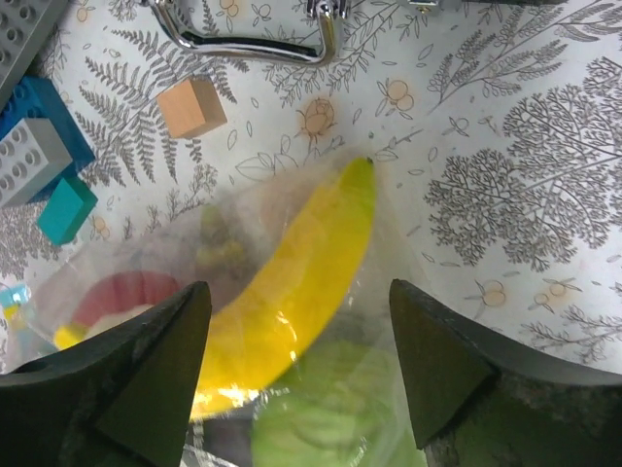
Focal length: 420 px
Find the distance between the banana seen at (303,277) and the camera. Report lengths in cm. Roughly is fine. The camera is 18 cm from the banana seen at (303,277).
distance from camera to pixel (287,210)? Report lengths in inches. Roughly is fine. It's 10 in away.
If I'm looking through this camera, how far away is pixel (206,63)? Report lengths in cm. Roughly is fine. I'd estimate 25 cm.
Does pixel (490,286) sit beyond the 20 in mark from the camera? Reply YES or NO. NO
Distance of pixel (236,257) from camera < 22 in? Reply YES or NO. YES
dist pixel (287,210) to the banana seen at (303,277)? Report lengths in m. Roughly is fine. I'd say 0.08 m.
